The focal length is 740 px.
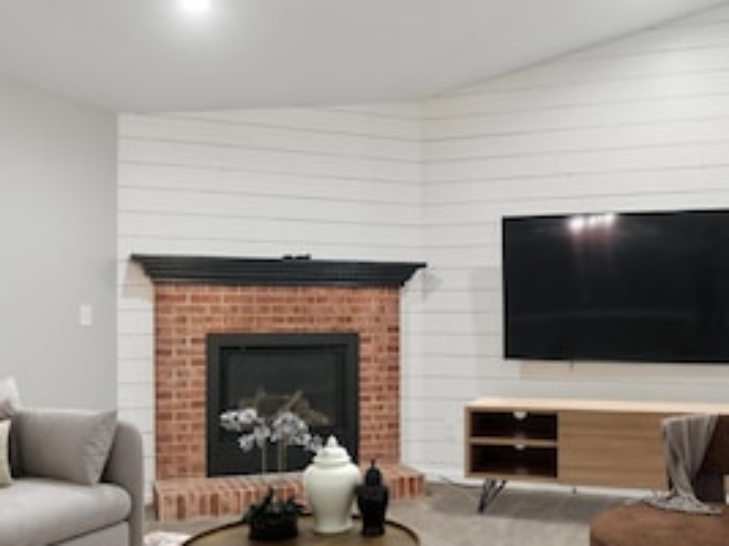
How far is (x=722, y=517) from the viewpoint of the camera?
98.3 inches

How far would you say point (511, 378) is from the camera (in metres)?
4.78

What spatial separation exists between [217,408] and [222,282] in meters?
0.80

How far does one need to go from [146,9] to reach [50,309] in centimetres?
186

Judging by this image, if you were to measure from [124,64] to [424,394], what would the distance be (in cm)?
271

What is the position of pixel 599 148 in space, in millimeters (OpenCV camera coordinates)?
(1527, -789, 4651)

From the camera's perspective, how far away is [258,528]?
2.51 metres

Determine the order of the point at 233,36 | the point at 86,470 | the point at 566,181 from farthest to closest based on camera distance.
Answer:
the point at 566,181 > the point at 233,36 > the point at 86,470

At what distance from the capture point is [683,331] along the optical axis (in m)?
4.18

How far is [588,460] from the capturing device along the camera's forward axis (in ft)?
13.2

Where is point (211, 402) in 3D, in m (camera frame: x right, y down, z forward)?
(-0.94, 0.84, 4.79)

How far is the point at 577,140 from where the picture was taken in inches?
186

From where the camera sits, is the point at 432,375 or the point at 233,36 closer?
the point at 233,36

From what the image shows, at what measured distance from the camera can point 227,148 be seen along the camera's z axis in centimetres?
505

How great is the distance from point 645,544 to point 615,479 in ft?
5.86

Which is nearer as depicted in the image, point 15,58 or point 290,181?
point 15,58

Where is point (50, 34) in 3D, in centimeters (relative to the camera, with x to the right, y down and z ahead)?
(-148, -114, 383)

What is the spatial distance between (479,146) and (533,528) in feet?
8.30

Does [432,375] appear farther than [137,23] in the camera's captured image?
Yes

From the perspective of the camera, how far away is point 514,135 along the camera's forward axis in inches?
193

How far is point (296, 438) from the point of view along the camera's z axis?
2839 millimetres

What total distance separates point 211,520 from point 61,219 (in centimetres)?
196

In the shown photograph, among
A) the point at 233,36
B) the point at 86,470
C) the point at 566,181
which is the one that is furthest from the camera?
the point at 566,181
